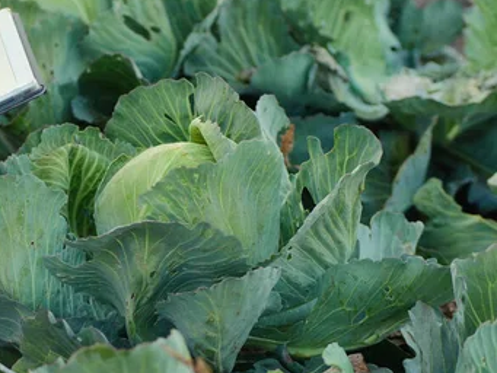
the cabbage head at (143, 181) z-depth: 1.9 m
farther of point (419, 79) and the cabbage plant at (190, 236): point (419, 79)
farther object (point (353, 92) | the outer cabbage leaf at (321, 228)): point (353, 92)
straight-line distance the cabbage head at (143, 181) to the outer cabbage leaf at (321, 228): 0.2 m
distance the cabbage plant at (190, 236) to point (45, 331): 0.2 m
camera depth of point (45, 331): 1.8 m
